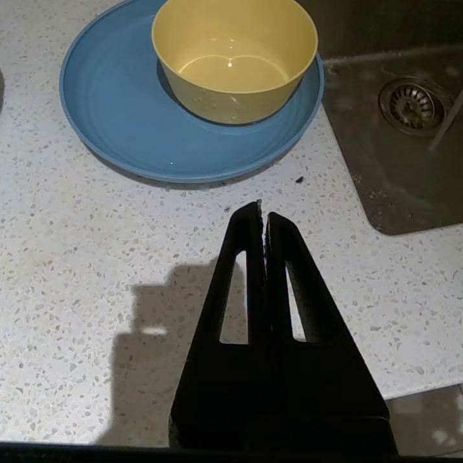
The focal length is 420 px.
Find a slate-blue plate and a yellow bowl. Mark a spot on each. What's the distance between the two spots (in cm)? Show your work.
Slate-blue plate: pixel (130, 121), depth ≈ 32.0 cm
Yellow bowl: pixel (236, 45), depth ≈ 35.1 cm
Gap across the image ≈ 10.9 cm
Depth gap = 35.1 − 32.0 = 3.1 cm
Straight-line distance = √(gap across the image² + depth gap²) = √(10.9² + 3.1²) = 11.3 cm
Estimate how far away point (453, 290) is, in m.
0.275
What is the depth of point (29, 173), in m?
0.303
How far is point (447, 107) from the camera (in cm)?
62.9
